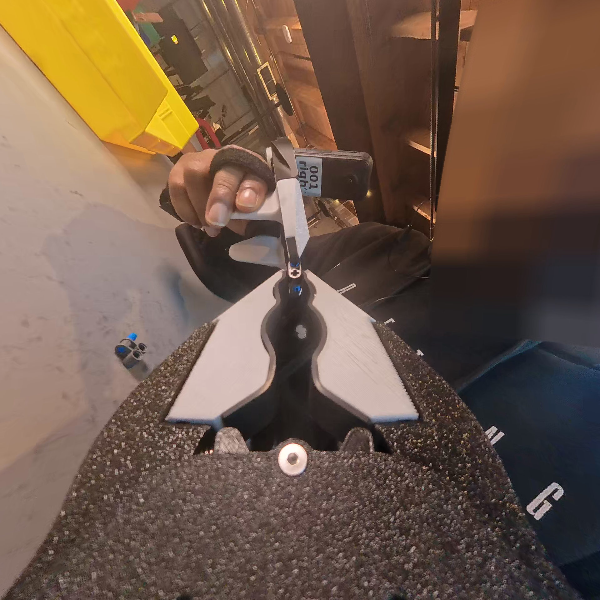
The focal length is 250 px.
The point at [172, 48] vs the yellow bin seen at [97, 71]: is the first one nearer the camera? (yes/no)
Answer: no
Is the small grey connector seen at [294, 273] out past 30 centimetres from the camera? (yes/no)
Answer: no
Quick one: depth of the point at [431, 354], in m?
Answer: 0.285 metres
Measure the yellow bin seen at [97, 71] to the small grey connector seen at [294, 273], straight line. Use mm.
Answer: 341 millimetres
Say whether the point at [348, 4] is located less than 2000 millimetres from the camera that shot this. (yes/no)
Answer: no
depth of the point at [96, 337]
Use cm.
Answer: 14.2 centimetres
